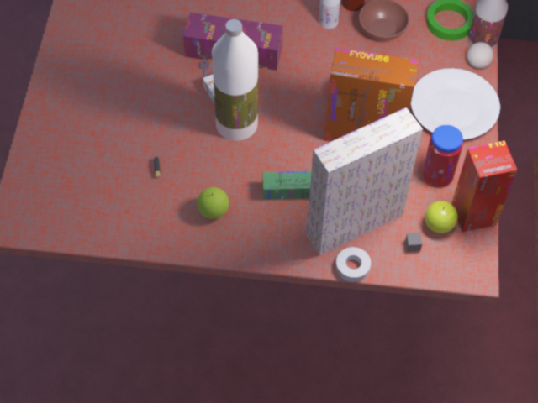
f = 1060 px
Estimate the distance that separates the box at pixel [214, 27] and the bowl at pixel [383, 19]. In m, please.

0.39 meters.

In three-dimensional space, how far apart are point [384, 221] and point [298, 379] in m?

0.95 meters.

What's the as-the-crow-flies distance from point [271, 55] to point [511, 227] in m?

1.22 meters.

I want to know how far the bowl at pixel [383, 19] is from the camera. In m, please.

2.39 meters.

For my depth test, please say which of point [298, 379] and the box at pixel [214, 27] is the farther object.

Point [298, 379].

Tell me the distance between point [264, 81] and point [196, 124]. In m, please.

0.19 meters.

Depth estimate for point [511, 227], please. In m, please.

3.18 meters.

